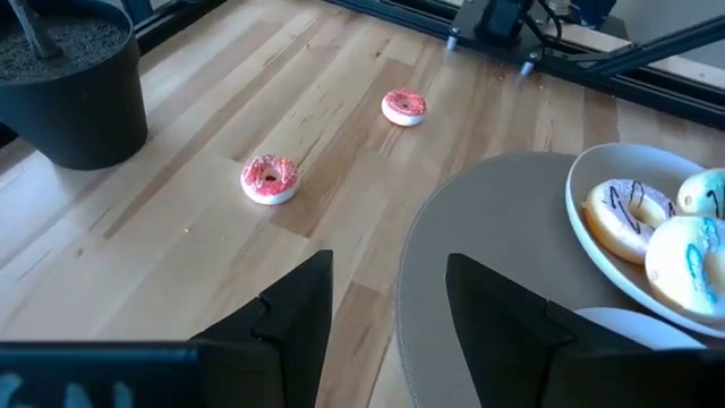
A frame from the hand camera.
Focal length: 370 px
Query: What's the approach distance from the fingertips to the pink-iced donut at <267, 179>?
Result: 22.3 centimeters
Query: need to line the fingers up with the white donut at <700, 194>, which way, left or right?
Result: right
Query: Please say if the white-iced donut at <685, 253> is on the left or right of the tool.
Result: right
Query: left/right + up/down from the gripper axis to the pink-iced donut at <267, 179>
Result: 9.9 centimeters to the left, 3.3 centimeters down
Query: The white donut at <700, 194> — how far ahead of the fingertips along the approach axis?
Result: 21.1 centimeters
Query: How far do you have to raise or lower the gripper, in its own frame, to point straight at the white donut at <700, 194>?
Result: 4.3 centimeters down
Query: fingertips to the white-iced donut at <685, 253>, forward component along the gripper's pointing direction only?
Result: 15.0 centimeters
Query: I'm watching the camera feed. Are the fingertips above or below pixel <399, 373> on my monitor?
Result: above
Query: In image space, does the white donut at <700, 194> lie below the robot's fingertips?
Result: no
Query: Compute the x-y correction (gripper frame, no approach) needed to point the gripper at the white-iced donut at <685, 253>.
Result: 23.1 centimeters to the right, 7.0 centimeters down
